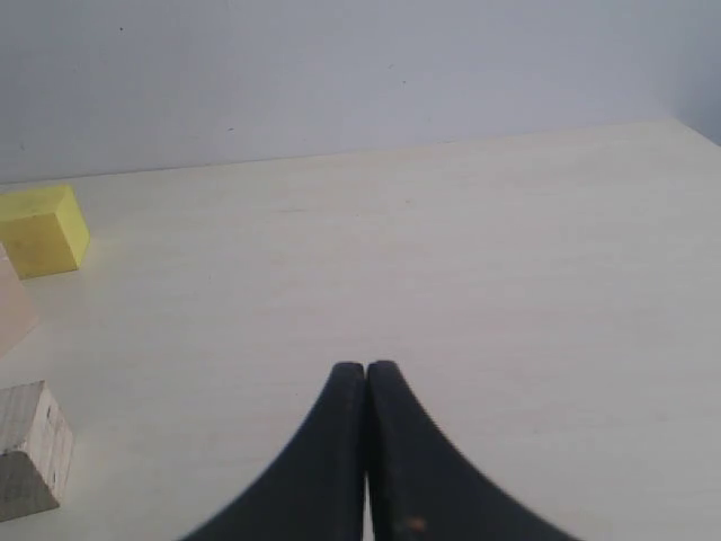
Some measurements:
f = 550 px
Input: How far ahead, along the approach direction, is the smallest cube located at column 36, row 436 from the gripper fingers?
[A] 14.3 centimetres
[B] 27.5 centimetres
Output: [A]
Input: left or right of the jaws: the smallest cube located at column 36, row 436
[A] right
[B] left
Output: [B]
